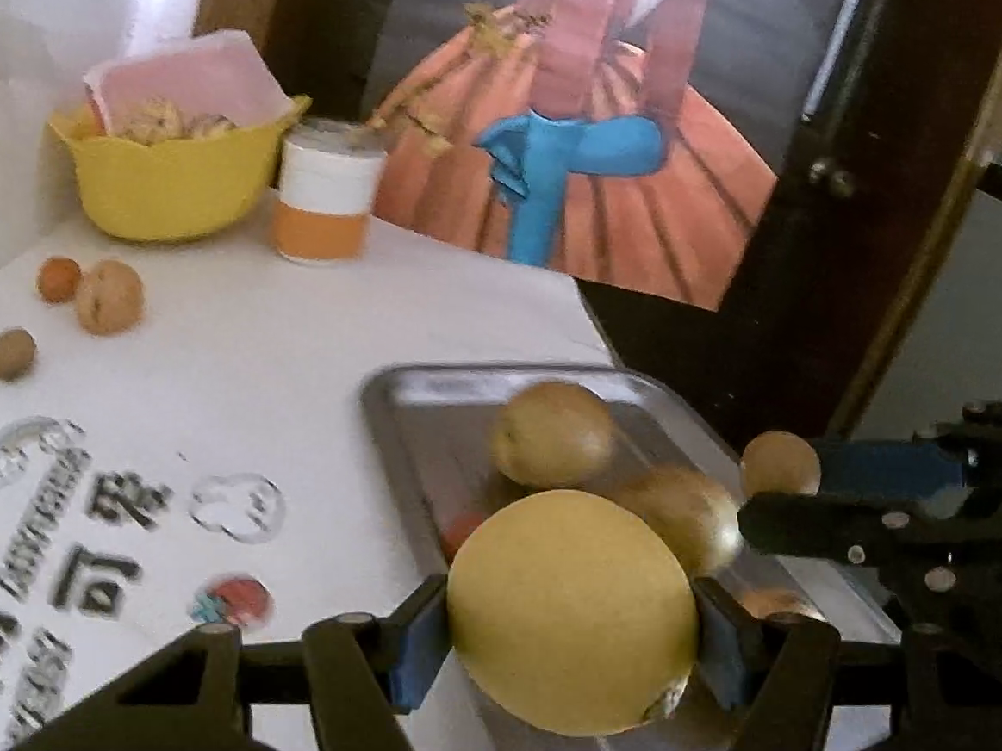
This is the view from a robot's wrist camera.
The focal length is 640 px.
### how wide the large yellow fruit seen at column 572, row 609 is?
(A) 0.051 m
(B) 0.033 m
(A) 0.051 m

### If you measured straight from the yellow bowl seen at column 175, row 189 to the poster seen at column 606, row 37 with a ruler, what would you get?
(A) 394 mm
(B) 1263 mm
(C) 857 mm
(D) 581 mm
(D) 581 mm

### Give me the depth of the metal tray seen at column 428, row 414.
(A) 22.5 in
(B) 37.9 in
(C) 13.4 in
(C) 13.4 in

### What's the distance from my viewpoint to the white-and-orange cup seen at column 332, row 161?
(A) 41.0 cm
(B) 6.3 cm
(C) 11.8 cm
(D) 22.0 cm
(A) 41.0 cm

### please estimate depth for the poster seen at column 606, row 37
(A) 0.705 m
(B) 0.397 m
(A) 0.705 m

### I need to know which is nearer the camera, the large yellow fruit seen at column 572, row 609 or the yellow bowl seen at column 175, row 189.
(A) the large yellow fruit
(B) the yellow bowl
(A) the large yellow fruit

